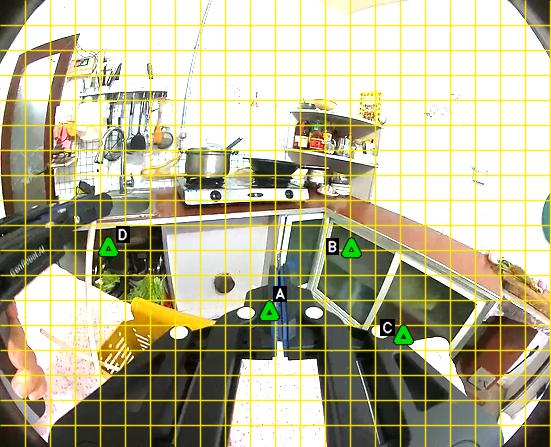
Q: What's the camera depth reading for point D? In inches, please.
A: 28.9
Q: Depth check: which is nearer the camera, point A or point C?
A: point A
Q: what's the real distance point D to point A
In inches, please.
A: 39.0
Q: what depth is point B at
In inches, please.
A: 45.1
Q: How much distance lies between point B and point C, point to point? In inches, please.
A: 23.0
